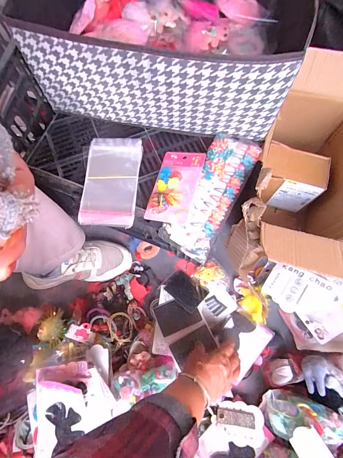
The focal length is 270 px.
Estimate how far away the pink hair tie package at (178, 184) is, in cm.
45.1
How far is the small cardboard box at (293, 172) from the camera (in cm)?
58.4
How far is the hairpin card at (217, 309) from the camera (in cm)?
57.9
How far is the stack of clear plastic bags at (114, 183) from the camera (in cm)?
47.5
